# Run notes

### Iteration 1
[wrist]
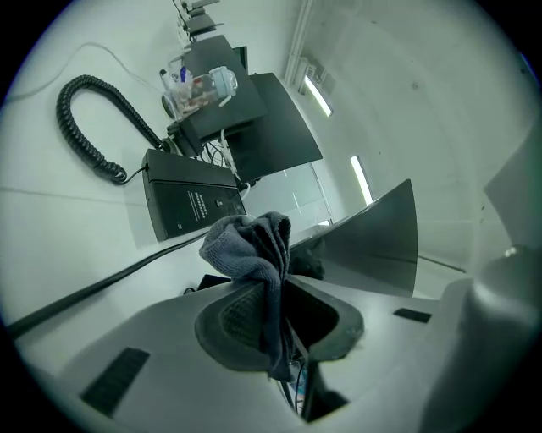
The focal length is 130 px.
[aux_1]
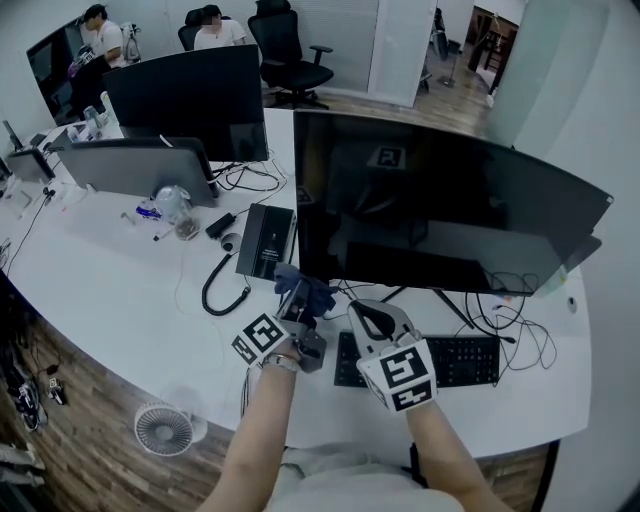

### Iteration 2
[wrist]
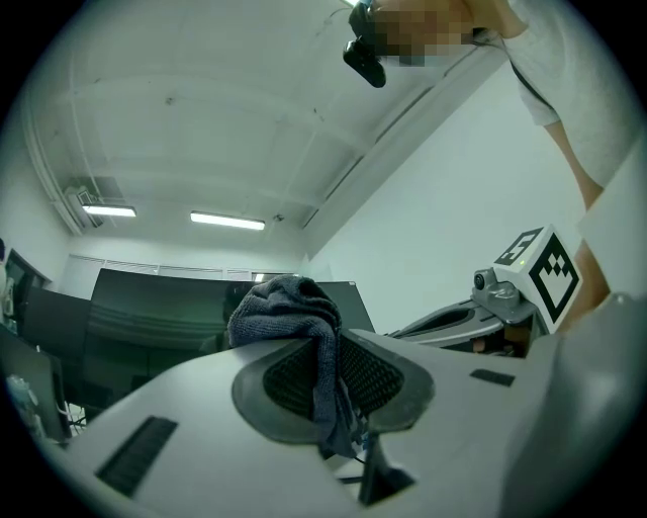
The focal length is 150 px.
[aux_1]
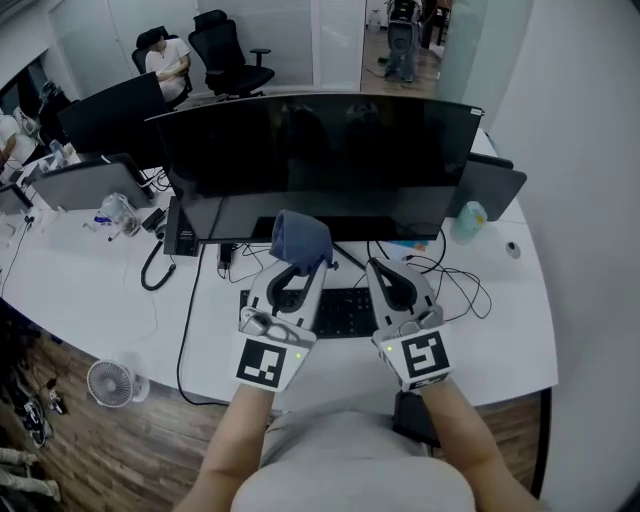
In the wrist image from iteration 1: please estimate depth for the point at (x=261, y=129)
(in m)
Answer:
approximately 0.45 m
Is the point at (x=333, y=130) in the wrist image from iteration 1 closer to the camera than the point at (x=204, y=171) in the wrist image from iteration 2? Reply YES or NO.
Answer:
NO
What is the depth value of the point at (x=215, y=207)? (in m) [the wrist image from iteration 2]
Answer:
approximately 2.59 m
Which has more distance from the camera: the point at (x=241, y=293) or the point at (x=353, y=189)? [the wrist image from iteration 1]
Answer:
the point at (x=353, y=189)
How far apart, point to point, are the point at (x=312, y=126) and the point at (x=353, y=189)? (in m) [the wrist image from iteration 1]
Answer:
approximately 1.83 m
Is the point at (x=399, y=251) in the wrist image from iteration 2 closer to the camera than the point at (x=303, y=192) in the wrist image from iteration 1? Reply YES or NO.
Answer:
YES
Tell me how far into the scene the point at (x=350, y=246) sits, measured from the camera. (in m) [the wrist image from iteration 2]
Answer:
approximately 2.16 m
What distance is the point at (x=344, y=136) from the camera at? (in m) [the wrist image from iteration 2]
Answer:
approximately 1.82 m
